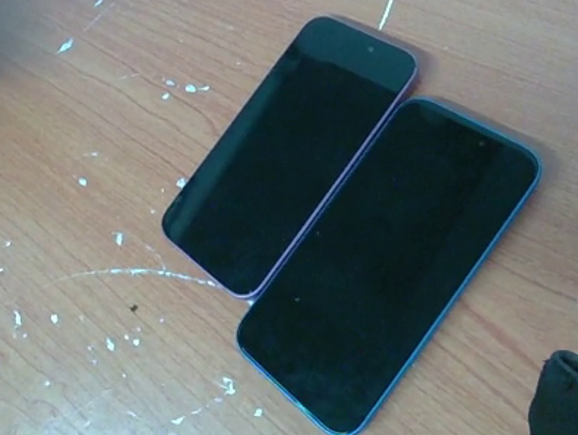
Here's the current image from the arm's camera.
The pink phone at (290, 155) lies at roughly 28.6 cm from the camera.
From the camera's viewpoint, the closer of the point at (451, 265) and the point at (104, 267) is the point at (451, 265).
The blue phone at (388, 261) lies at roughly 25.5 cm from the camera.
